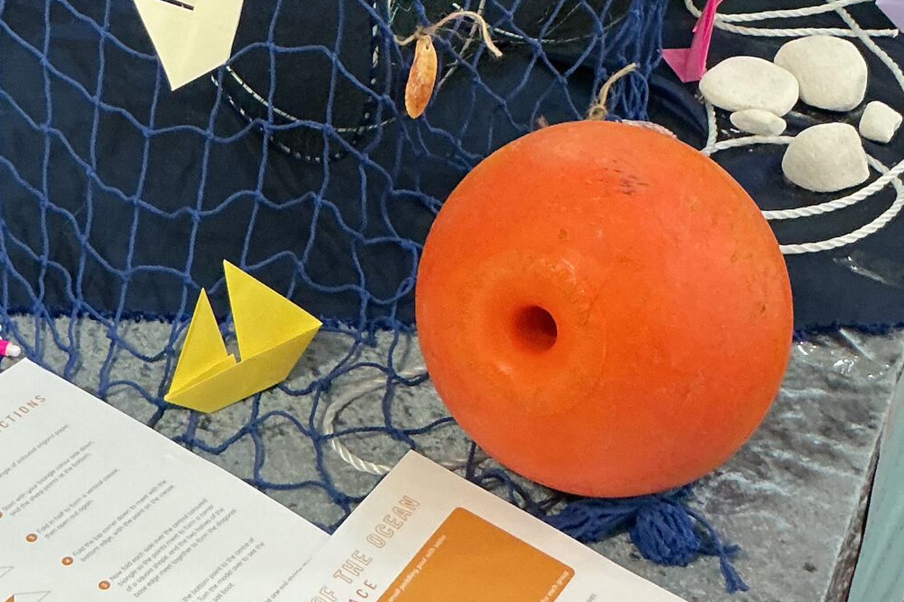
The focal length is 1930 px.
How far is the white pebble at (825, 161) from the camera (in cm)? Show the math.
Edges: (781, 159), (869, 159)
Actual size ~ 5.7 cm
Size in the image = 869 - 781 = 88 px
Distance from the camera = focal length * actual size / size in the image = 1930 * 5.7 / 88 = 125.0 cm
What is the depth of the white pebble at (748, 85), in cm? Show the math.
Edges: (700, 81), (798, 88)
Actual size ~ 7.0 cm
Size in the image = sqrt((798 - 700)**2 + (88 - 81)**2) = 98 px
Distance from the camera = focal length * actual size / size in the image = 1930 * 7.0 / 98 = 137.9 cm
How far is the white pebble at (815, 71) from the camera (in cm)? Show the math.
Edges: (775, 64), (867, 65)
Actual size ~ 6.5 cm
Size in the image = sqrt((867 - 775)**2 + (65 - 64)**2) = 92 px
Distance from the camera = focal length * actual size / size in the image = 1930 * 6.5 / 92 = 136.4 cm
